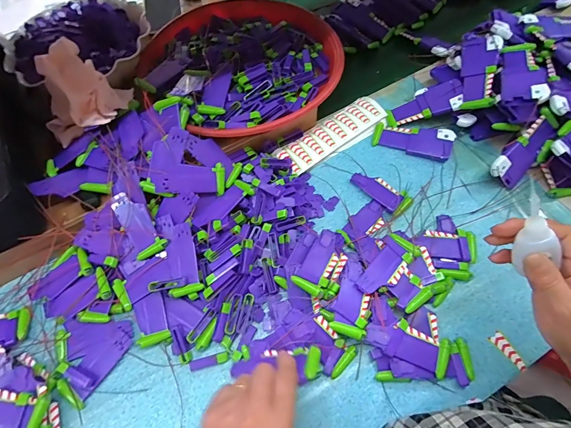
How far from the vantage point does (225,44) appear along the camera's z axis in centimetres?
52.4

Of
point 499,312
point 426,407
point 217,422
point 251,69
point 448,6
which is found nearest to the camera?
point 217,422

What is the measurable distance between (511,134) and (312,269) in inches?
14.70

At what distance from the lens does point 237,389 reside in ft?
0.94

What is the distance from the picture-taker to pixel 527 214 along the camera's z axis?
0.46 metres

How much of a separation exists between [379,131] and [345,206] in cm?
15.2

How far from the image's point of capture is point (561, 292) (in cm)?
27.0

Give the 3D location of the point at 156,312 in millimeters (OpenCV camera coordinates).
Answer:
(-160, 121, 398)

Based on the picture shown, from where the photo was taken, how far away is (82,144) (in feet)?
1.41

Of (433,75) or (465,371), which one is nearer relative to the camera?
(465,371)

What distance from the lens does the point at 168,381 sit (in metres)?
0.38

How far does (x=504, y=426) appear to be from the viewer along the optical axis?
26.4 centimetres

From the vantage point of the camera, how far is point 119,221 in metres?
0.41

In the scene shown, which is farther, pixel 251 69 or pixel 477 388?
pixel 251 69

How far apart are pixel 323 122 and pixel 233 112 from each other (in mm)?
158

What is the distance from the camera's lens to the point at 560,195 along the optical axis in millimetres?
467

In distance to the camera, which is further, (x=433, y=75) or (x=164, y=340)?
(x=433, y=75)

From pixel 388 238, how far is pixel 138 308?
12.97 inches

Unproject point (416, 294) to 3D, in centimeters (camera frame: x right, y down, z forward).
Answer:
(15.6, 9.5, 38.9)

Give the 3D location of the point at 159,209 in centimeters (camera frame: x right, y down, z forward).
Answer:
(-16.8, -0.6, 42.6)

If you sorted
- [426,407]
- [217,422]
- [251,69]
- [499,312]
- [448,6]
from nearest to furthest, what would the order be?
[217,422] < [426,407] < [499,312] < [251,69] < [448,6]

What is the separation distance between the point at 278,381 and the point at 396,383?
16.8 cm

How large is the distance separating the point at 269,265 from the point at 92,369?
242 millimetres
